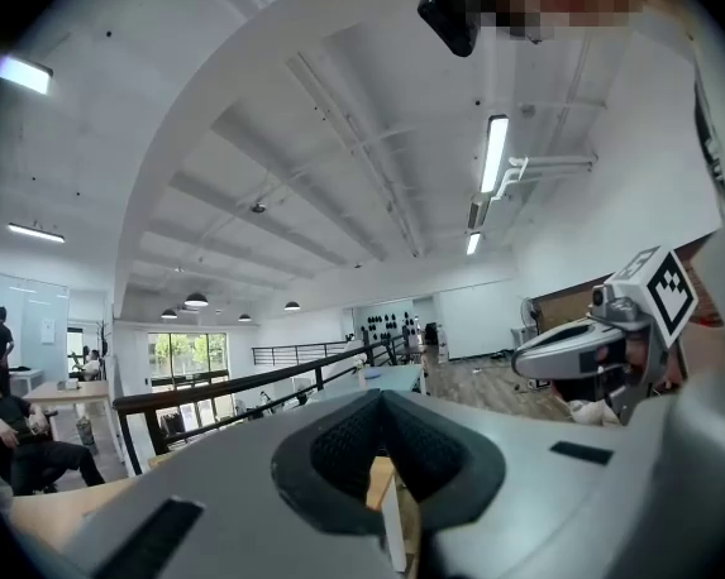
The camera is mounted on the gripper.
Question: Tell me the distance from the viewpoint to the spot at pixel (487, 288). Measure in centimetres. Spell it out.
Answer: Five hundred four centimetres

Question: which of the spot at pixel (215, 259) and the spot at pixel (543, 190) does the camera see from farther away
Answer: The spot at pixel (215, 259)

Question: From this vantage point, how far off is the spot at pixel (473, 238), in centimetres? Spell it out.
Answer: Three hundred seventy-five centimetres

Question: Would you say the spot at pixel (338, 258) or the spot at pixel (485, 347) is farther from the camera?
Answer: The spot at pixel (338, 258)

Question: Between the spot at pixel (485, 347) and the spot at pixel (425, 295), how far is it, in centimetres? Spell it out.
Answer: Two hundred forty-one centimetres

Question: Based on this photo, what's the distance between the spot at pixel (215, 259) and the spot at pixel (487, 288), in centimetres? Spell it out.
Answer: Eight hundred seven centimetres

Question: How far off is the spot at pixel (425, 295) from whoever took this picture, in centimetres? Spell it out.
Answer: Five hundred seventy-three centimetres

